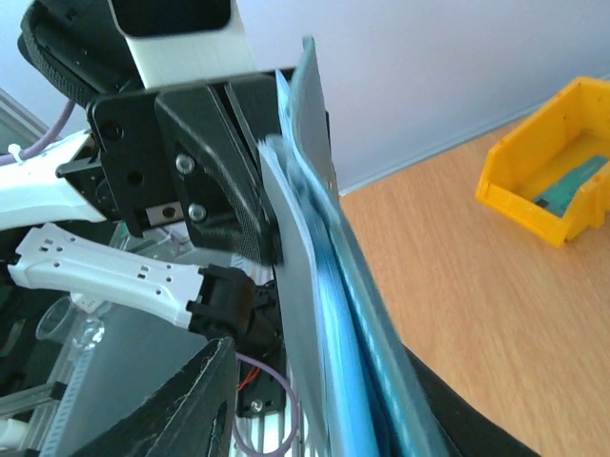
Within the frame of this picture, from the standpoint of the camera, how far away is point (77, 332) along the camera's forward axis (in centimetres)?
76.4

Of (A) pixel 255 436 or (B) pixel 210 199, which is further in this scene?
(A) pixel 255 436

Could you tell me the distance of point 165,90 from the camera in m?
0.139

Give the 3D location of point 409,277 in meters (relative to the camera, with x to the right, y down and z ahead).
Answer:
(0.140, 0.068, 0.488)

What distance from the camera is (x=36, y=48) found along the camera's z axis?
19.0cm

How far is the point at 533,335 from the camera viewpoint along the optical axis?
0.373 metres

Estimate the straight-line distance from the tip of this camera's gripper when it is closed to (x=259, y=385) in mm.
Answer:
430

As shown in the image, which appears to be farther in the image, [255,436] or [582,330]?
[255,436]

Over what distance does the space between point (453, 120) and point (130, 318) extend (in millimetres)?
720

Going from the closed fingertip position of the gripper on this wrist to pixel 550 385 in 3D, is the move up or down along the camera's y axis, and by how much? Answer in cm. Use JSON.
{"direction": "down", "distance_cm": 11.3}

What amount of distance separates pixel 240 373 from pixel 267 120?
1.482 ft

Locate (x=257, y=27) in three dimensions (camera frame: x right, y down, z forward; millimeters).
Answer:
(-62, -279, 522)

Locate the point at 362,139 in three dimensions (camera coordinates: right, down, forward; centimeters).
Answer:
(10.6, -15.2, 66.0)

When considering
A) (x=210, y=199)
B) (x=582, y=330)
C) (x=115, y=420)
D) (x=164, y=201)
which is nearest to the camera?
(x=210, y=199)

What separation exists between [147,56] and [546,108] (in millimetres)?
466

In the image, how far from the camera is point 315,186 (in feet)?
0.274

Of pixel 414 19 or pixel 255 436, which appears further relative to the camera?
pixel 414 19

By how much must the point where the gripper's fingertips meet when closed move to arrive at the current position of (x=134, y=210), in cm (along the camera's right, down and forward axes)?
(-7.7, -4.1, 7.4)

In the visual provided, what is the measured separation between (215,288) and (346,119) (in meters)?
0.363

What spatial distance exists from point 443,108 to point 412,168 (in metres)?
0.116

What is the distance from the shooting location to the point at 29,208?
0.993 feet

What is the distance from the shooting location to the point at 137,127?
0.147 metres

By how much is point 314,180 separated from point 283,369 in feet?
1.471

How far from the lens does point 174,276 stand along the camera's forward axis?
43.3 centimetres

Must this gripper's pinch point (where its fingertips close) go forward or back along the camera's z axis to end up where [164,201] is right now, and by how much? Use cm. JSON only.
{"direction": "forward", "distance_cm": 7.7}

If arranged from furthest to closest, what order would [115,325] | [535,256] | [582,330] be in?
[115,325]
[535,256]
[582,330]

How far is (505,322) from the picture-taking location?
394 mm
